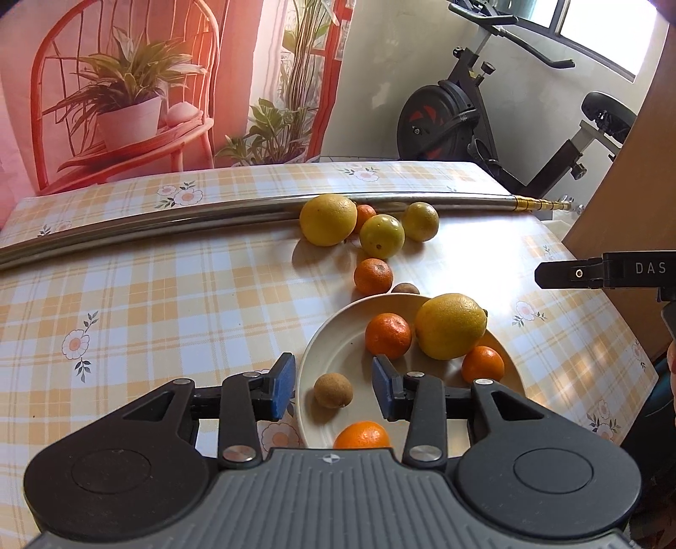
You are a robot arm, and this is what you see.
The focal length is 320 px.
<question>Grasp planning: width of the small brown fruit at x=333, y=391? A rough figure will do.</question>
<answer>Somewhere near 3 centimetres.</answer>
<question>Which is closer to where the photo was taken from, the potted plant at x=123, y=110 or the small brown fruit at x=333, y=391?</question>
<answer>It's the small brown fruit.</answer>
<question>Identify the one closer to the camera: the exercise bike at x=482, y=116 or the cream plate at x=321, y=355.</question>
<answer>The cream plate is nearer.</answer>
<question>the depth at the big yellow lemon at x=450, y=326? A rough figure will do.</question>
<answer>Maybe 23 centimetres.</answer>
